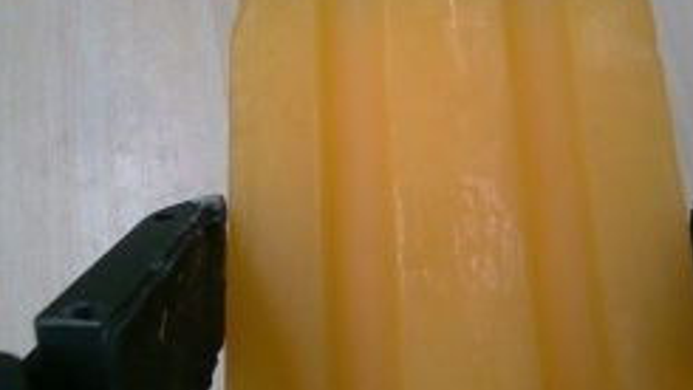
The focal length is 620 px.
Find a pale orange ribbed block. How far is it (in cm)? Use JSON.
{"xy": [470, 377], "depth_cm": 7.5}
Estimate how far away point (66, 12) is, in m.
0.203
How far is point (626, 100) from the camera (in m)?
0.088
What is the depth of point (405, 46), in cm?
8.6
